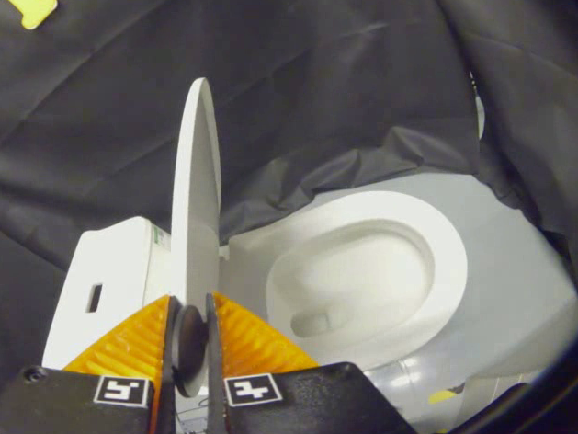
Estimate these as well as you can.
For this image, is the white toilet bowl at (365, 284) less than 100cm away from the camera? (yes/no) Yes.
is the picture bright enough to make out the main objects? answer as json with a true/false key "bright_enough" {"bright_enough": true}
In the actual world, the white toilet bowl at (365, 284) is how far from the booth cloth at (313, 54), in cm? About 79.8cm.
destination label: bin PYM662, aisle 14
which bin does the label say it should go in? it should go in bin PYM662.
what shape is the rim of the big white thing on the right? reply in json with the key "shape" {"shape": "oval"}
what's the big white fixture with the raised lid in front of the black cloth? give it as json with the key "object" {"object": "toilet"}
